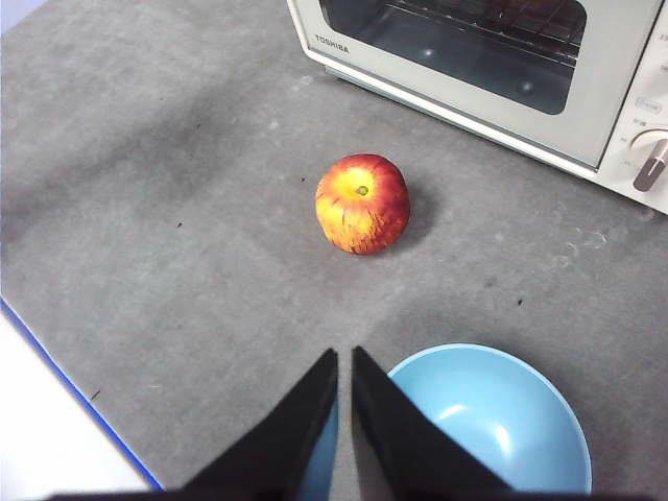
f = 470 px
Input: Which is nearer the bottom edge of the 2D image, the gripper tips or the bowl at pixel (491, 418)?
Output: the bowl at pixel (491, 418)
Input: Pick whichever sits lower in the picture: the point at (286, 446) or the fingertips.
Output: the point at (286, 446)
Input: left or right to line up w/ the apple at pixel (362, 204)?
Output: right
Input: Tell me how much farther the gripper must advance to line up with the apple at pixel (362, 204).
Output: 22.2 centimeters
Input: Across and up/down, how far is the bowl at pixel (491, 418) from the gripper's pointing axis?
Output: right: 9.5 centimeters; down: 13.9 centimeters
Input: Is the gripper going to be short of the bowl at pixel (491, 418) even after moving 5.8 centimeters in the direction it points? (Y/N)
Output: Y
